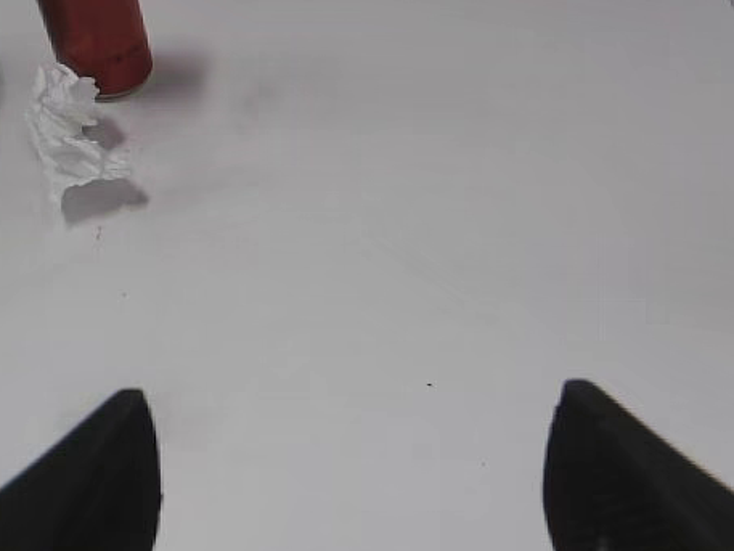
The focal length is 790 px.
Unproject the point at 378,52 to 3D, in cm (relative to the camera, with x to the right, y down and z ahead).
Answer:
(0.8, -15.6, 55.5)

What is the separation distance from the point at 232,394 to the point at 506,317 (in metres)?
0.143

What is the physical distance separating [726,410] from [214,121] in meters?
0.341

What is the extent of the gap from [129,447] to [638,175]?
422 millimetres

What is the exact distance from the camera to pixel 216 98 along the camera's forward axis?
20.61 inches

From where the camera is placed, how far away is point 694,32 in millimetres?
570

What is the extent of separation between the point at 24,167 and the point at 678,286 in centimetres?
38.2

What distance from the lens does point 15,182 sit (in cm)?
47.2

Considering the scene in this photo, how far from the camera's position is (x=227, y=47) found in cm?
56.2

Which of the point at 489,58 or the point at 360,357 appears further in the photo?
the point at 489,58

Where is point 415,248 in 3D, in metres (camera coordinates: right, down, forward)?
(0.027, -0.015, 0.434)

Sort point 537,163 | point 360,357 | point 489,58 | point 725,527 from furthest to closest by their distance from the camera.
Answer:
point 489,58 → point 537,163 → point 360,357 → point 725,527

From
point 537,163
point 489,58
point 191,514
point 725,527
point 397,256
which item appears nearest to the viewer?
point 725,527

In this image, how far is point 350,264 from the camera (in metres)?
0.427

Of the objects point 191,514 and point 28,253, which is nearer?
point 191,514

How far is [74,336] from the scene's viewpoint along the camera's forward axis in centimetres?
39.8

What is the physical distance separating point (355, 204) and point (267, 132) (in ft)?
0.284

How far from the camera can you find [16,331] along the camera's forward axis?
1.309 feet

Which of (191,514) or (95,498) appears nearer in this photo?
(95,498)

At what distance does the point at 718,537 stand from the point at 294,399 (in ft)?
0.993

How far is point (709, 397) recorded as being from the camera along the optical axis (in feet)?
1.216

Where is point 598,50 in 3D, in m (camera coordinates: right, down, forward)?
(0.162, -0.157, 0.556)

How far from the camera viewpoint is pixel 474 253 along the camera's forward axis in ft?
1.414
